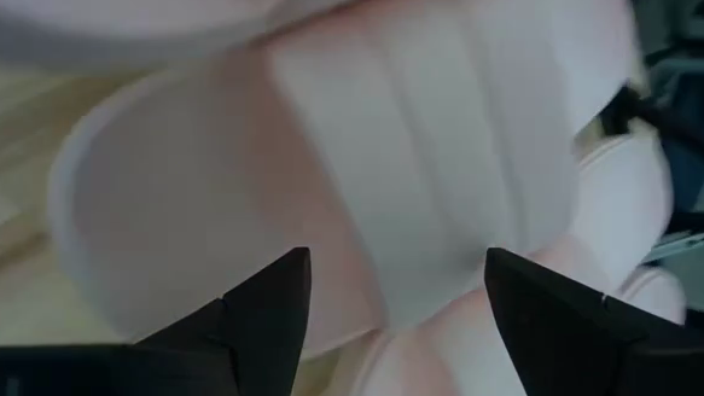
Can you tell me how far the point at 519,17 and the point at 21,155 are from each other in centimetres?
24.6

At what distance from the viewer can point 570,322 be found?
0.068 meters

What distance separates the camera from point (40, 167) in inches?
8.42

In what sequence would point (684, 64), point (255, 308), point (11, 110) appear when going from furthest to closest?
1. point (684, 64)
2. point (11, 110)
3. point (255, 308)

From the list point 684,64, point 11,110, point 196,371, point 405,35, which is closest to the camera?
point 196,371

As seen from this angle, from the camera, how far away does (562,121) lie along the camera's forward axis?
0.117m

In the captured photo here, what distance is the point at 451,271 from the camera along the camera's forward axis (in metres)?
0.120

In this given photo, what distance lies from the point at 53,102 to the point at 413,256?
0.218m

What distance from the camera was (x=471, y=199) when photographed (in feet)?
0.369

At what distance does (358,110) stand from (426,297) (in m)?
0.062

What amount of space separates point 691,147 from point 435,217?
50.8cm

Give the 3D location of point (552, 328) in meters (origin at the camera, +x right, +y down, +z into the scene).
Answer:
(0.039, 0.025, 0.074)

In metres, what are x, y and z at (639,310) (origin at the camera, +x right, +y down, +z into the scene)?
(0.051, 0.020, 0.066)

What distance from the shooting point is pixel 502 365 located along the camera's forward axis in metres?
0.151

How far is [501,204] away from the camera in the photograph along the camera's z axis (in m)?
0.117

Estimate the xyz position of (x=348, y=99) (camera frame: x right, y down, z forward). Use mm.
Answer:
(-1, -25, 98)

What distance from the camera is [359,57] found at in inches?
3.88

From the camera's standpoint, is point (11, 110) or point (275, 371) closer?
point (275, 371)

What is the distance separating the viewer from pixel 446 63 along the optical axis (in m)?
0.101

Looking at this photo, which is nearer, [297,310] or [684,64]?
[297,310]

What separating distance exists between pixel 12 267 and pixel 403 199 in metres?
0.224

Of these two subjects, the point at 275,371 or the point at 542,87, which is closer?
the point at 275,371
